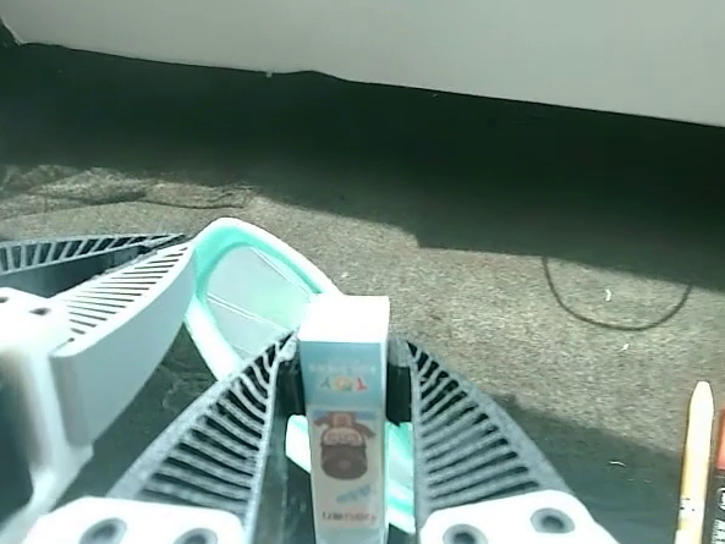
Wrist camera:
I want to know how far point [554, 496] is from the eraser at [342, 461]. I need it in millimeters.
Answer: 68 mm
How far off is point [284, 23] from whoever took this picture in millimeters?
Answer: 481 mm
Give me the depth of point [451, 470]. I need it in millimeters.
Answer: 91 mm
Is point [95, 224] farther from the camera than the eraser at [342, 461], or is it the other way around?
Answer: point [95, 224]
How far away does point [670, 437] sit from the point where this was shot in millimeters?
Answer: 330 mm
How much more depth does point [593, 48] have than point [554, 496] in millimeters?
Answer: 315 mm
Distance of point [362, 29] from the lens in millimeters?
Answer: 456 mm
